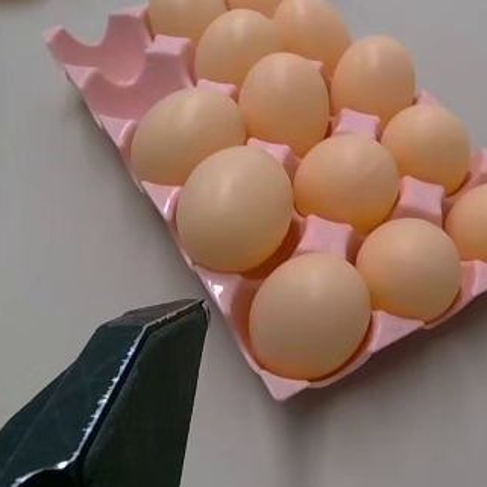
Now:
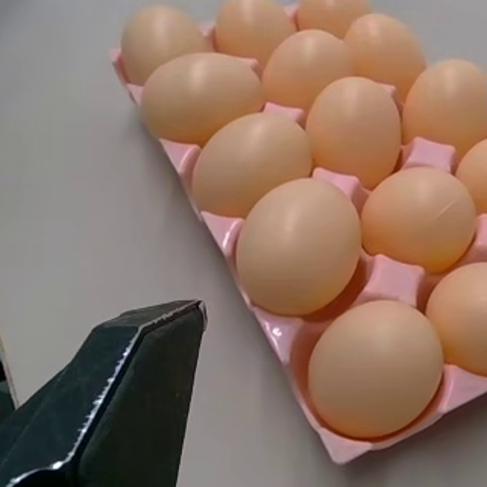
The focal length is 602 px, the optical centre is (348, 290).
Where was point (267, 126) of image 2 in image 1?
[201, 101]
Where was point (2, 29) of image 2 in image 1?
out of view
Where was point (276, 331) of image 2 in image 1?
[217, 287]
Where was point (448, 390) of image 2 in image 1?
[376, 332]
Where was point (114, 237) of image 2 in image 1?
[57, 212]
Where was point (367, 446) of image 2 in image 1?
[305, 384]
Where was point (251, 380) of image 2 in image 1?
hidden
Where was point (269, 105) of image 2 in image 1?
[202, 81]
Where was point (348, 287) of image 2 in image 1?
[282, 245]
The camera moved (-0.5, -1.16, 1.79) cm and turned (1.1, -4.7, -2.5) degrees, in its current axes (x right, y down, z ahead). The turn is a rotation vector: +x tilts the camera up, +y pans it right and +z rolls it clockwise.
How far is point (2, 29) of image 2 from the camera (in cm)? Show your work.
In image 1: out of view, so can't triangulate
Estimated depth: about 34.5 cm
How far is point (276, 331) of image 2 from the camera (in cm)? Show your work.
In image 1: (217, 287)
Lens distortion: small
With the camera's turn undone = (217, 287) rotated by (-1.1, 4.7, 2.5) degrees = (268, 294)
Parallax in y = 294 - 331 = -37 px
Pixels from centre = 294 - 290 = 4 px
Depth = (focal length * move down - pixels from centre * move ahead) / parallax = (602 * (-1.16) - 4 * 1.79) / (-37) = (-698.32 - 7.16) / (-37) = -705.48 / (-37) = 19.1 cm
